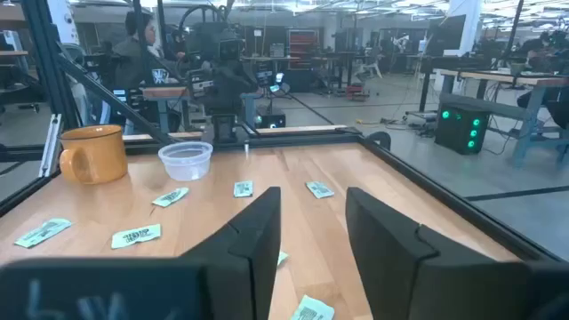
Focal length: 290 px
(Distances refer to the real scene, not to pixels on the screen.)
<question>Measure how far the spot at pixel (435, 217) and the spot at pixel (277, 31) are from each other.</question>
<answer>476.4 cm</answer>
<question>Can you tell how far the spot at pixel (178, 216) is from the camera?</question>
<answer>44.6 cm</answer>
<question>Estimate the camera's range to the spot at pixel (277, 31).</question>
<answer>467.6 cm</answer>
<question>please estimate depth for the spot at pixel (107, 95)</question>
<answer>67.3 cm</answer>
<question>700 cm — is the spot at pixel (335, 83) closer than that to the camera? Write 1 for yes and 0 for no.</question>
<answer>1</answer>
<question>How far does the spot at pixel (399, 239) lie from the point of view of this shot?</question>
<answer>6.5 cm</answer>
